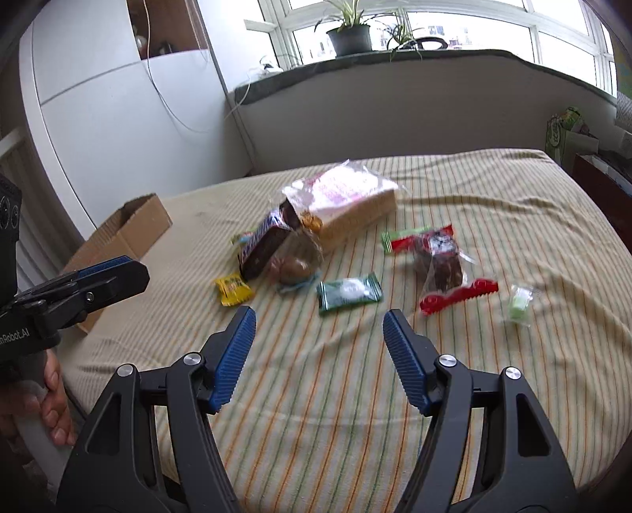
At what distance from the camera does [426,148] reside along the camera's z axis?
0.66 m

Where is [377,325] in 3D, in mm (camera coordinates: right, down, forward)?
(39, 50, 149)

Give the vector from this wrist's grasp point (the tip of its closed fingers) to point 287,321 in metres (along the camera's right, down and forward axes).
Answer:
(-0.023, 0.016, 0.041)

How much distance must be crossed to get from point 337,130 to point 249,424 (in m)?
0.77

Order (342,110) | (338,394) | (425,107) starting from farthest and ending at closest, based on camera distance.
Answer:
(342,110), (425,107), (338,394)

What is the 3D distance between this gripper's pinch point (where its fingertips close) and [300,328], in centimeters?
4.1

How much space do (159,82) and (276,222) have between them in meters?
0.63

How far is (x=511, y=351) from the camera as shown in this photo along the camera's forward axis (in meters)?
0.10

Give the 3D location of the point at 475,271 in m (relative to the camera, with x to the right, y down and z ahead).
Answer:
(0.120, 0.017, 0.156)

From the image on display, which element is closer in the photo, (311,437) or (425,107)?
(311,437)

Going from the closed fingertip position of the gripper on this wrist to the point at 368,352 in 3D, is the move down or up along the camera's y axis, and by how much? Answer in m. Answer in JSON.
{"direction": "down", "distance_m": 0.026}

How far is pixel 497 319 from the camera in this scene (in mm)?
122

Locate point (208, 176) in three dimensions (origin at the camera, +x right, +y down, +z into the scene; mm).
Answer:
(-338, -224, 680)

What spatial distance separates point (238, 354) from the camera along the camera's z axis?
0.292 ft

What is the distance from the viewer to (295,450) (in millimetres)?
99

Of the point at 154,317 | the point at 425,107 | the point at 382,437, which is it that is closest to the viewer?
the point at 382,437

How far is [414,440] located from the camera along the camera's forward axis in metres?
0.09

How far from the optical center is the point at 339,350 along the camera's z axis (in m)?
0.14

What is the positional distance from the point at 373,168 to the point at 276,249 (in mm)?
198

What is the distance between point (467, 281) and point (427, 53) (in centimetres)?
68.4

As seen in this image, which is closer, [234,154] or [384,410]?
[384,410]

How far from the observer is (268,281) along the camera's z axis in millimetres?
207

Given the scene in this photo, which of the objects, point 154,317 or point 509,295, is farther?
point 154,317

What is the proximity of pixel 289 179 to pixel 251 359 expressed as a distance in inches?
10.97

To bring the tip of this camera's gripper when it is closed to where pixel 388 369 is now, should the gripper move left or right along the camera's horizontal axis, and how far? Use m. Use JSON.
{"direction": "right", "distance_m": 0.040}

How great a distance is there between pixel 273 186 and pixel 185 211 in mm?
183

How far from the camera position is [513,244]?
163 mm
